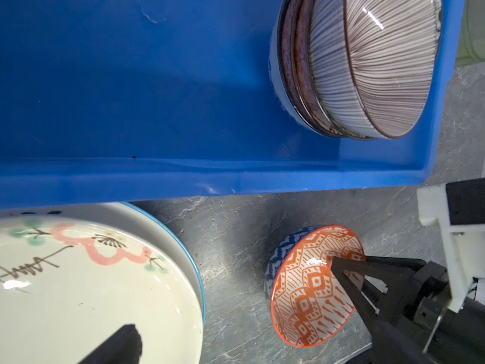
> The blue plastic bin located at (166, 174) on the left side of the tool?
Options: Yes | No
Yes
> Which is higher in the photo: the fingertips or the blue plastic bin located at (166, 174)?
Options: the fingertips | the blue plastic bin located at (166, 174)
the blue plastic bin located at (166, 174)
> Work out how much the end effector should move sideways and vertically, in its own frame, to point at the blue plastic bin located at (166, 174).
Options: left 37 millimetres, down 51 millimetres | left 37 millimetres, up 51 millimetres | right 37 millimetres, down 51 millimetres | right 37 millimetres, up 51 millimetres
left 37 millimetres, up 51 millimetres
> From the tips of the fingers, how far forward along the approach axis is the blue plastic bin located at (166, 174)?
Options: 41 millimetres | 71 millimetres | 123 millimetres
41 millimetres
